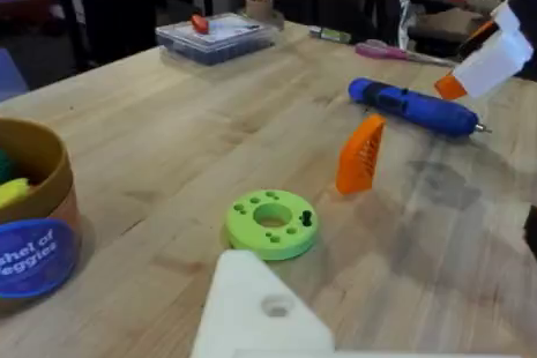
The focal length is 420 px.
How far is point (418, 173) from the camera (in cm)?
53.9
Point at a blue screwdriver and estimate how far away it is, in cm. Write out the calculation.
Position in the image: (439, 114)
Edge pixels: (349, 85), (486, 131)
Apparent span = sqrt((486 - 349)**2 + (131 - 85)**2) = 145 px
Physical span ~ 22.8 cm
Distance from the camera = focal length * physical span / apparent span = 420 * 22.8 / 145 = 66.0 cm
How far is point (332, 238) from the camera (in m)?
0.42
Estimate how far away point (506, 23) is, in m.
0.37
